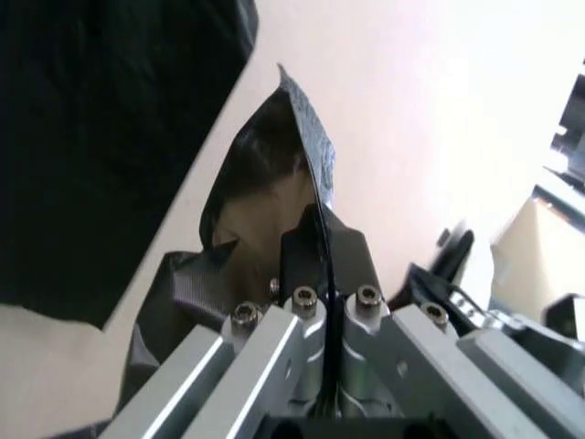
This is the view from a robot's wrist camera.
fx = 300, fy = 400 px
<question>From this vantage point, how far off is the spot at pixel 423,185? Answer in inches.</question>
<answer>The camera depth at the spot at pixel 423,185 is 45.5 inches.</answer>
<question>What's the camera's distance to the spot at pixel 374,97? Answer in inches.</question>
<answer>Seen from the camera, the spot at pixel 374,97 lies at a depth of 25.5 inches.</answer>
<question>For the log: distance between the spot at pixel 377,217 and the spot at pixel 70,240? Answer in inches.</question>
<answer>Taking depth into account, the spot at pixel 377,217 and the spot at pixel 70,240 are 33.3 inches apart.</answer>
<question>Along the viewing direction, how far away is the spot at pixel 377,217? Answer in inches.</question>
<answer>Relative to the camera, the spot at pixel 377,217 sits at a depth of 38.7 inches.</answer>
<question>What's farther from the viewpoint: the spot at pixel 448,241 or the spot at pixel 70,240?</question>
<answer>Out of the spot at pixel 448,241 and the spot at pixel 70,240, the one further from the camera is the spot at pixel 448,241.</answer>
<question>The spot at pixel 423,185 is how far from the spot at pixel 462,248? Answer in inches.</question>
<answer>Going straight from the spot at pixel 462,248 to the spot at pixel 423,185 covers 52.7 inches.</answer>
